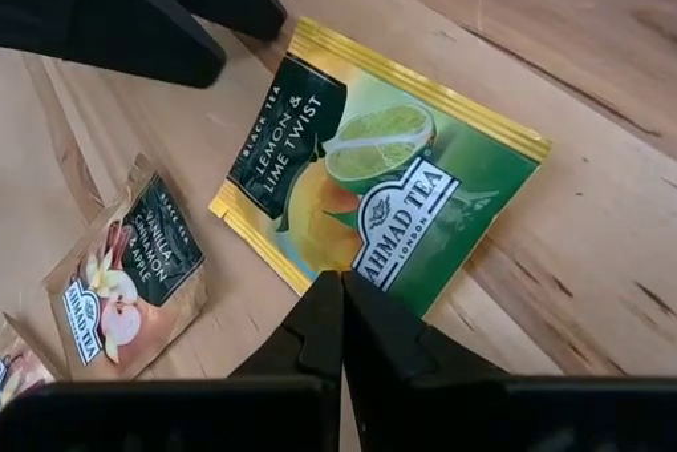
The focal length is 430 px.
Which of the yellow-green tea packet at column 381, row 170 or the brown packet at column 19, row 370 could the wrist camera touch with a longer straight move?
the brown packet
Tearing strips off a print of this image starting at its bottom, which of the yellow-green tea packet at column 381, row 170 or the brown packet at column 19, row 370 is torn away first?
the brown packet
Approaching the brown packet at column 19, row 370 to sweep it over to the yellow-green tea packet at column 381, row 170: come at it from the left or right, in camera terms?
left
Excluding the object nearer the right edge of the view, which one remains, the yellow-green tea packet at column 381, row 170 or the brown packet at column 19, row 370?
the brown packet
